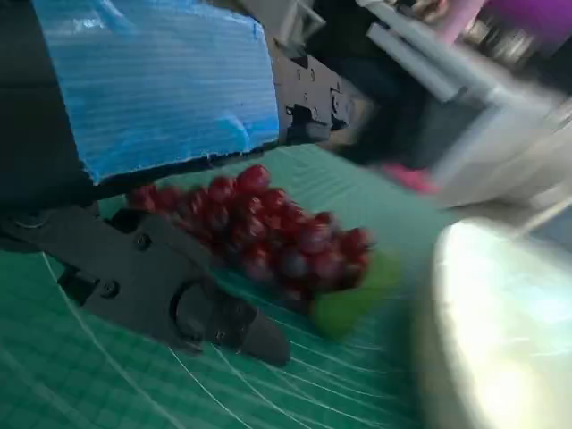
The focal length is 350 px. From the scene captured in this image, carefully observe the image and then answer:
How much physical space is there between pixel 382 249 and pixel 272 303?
0.13m

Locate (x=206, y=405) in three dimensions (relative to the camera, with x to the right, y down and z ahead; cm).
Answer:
(-3.8, 9.1, 16.8)

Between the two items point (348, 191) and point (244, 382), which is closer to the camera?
point (244, 382)

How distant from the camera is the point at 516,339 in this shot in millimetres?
285

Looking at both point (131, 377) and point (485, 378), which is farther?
point (485, 378)

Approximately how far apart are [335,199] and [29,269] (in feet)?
0.82

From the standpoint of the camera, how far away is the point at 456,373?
0.17 metres

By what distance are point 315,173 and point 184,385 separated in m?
0.25

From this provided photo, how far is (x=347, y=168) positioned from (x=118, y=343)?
30.2 cm

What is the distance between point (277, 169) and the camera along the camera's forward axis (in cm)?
34.6

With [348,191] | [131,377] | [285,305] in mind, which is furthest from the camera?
[348,191]

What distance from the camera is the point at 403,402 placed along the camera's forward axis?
20.8 centimetres

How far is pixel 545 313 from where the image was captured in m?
0.30

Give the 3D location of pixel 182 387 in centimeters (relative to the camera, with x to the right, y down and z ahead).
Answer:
(-5.0, 8.3, 17.0)

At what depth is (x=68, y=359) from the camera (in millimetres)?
160

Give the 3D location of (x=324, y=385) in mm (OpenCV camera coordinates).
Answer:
(23, 96, 198)

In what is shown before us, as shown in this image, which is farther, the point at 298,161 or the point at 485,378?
the point at 298,161

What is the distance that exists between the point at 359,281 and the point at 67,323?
0.498 ft

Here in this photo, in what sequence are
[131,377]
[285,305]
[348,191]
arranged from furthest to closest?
[348,191], [285,305], [131,377]

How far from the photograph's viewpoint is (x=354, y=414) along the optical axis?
192mm

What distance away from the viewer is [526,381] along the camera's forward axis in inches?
10.07

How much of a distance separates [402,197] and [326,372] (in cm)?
25.5

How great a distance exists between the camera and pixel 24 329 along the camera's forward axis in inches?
6.40
